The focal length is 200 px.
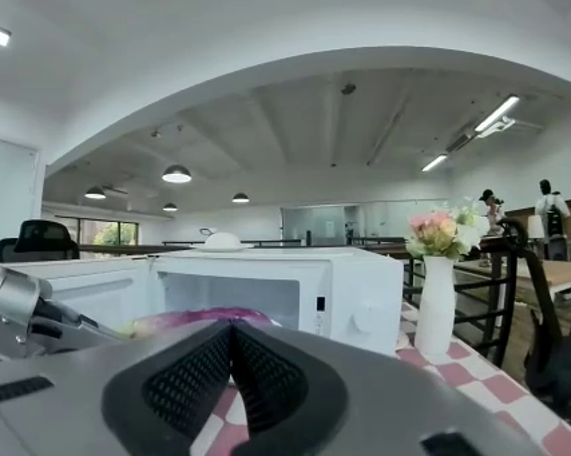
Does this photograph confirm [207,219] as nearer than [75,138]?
No

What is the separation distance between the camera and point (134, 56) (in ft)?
4.209

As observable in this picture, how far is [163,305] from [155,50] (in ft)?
7.448

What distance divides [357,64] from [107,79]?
249.5 centimetres

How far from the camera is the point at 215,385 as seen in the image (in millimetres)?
83

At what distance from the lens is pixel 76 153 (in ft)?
4.973

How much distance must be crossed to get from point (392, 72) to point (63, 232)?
13.270 ft

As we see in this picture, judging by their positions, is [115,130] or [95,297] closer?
[95,297]

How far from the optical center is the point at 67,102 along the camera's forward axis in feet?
4.658

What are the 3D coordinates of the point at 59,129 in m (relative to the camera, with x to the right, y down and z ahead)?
(-3.083, -1.458, 1.506)

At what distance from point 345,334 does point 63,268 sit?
401 mm

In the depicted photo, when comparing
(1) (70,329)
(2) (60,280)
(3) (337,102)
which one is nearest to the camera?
(1) (70,329)

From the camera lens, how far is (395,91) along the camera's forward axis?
2802 mm

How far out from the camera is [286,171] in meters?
5.430

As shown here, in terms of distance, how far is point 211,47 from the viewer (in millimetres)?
1157

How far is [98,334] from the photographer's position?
0.096 m

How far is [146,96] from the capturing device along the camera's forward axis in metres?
1.236

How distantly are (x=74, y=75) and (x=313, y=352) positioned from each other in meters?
3.316

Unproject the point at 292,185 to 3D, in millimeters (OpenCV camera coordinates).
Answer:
(198, -1147, 5405)

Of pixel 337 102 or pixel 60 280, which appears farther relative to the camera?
pixel 337 102

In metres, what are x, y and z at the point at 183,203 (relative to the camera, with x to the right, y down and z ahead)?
(-2.817, -0.685, 5.086)

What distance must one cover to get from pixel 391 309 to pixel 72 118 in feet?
11.208

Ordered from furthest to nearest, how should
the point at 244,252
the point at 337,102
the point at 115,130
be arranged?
the point at 337,102, the point at 115,130, the point at 244,252
